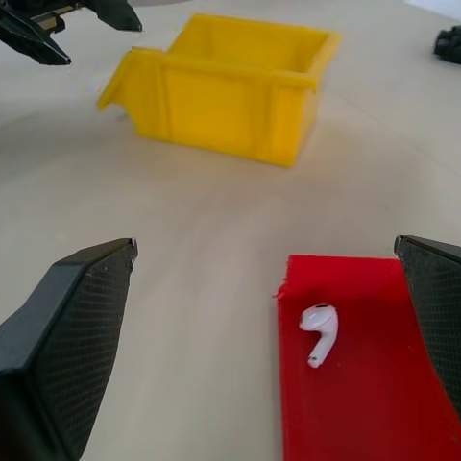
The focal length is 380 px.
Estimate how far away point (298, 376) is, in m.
0.178
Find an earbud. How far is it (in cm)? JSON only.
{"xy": [319, 317], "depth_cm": 18.8}
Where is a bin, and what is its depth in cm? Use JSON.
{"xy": [233, 88], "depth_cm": 27.9}
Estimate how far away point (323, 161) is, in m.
0.324
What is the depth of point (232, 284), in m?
0.220
